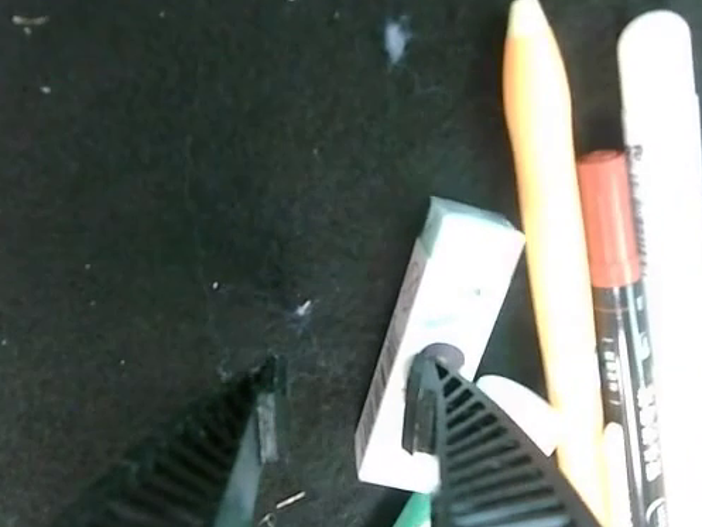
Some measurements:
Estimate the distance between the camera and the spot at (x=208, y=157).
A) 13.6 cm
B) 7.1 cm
A
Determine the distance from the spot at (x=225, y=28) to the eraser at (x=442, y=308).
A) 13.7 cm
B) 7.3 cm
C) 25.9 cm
B
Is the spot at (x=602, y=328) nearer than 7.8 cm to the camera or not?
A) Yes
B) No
B
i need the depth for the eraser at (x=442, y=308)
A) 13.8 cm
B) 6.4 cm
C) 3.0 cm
A
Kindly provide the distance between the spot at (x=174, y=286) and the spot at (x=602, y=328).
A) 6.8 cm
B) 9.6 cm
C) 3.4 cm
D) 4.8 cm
B
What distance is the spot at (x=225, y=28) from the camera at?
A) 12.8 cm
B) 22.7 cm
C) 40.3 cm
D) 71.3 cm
A
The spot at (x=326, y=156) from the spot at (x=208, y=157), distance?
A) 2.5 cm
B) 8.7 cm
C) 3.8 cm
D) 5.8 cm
A
